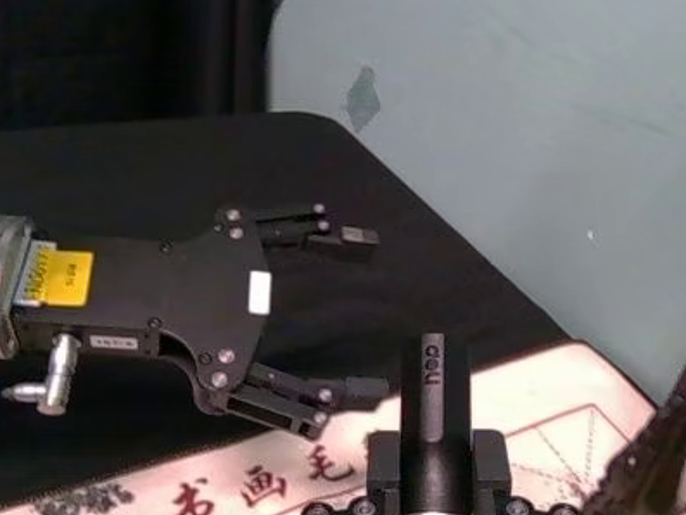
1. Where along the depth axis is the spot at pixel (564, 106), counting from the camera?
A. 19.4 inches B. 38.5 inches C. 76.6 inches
A
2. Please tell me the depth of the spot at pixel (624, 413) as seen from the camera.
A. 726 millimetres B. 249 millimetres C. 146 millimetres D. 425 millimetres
D
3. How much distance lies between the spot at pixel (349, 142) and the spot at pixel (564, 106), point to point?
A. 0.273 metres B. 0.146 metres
A
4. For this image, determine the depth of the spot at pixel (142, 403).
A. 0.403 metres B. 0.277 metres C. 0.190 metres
A
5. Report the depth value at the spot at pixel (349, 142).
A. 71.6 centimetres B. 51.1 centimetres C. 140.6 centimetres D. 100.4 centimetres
A
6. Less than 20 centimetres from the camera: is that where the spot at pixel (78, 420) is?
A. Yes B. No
B
